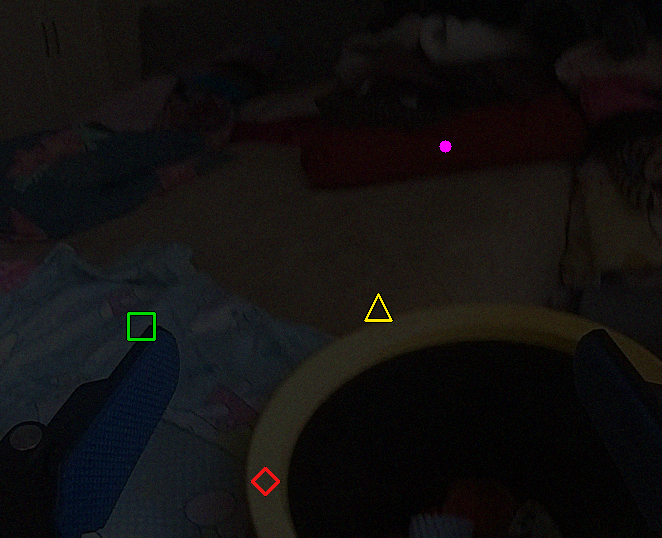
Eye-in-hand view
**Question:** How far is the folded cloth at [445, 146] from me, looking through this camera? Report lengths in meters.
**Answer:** 0.798

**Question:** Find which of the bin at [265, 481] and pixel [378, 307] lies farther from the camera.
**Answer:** pixel [378, 307]

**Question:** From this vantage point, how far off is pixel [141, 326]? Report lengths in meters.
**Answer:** 0.480

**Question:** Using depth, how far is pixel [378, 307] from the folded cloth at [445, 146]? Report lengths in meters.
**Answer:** 0.420

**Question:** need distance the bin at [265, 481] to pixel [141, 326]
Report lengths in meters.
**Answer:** 0.282

